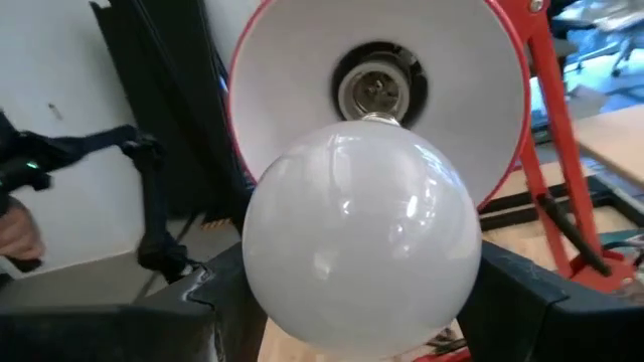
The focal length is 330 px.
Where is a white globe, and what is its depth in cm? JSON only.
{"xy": [363, 229], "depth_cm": 6.9}
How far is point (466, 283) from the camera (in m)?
0.072
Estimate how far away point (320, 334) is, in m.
0.071
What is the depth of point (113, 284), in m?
2.470
